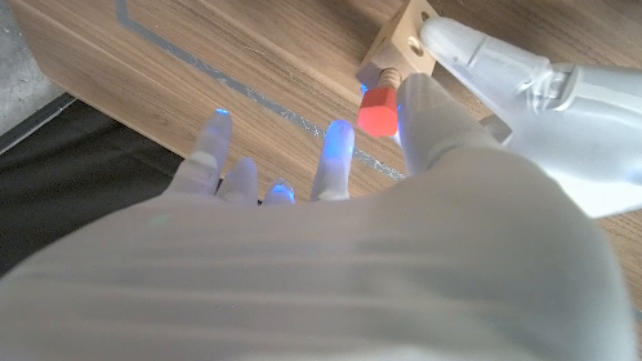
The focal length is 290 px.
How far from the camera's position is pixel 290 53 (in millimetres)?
348

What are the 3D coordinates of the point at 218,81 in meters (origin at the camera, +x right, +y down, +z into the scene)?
(-0.152, -0.135, 0.416)

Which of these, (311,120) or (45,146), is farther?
(45,146)

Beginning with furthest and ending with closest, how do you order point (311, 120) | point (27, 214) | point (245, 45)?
1. point (27, 214)
2. point (311, 120)
3. point (245, 45)

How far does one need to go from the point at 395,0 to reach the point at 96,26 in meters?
0.43

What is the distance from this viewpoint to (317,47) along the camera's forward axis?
1.089ft

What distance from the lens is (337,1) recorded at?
0.963 ft

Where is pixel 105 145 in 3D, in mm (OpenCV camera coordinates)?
(-442, -67, 560)

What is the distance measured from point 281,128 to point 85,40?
1.134ft

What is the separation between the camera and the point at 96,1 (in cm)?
38.1

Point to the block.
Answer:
(406,32)

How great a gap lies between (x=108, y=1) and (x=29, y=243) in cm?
39.2

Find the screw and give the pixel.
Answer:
[379,110]

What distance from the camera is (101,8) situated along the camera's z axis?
1.263 ft

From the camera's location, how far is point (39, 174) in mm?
502

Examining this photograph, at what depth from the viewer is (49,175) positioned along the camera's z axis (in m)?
0.51

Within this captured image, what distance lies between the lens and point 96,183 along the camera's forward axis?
20.71 inches

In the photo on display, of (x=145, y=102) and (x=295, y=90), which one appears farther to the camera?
(x=145, y=102)

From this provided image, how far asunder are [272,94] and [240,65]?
5.5 cm
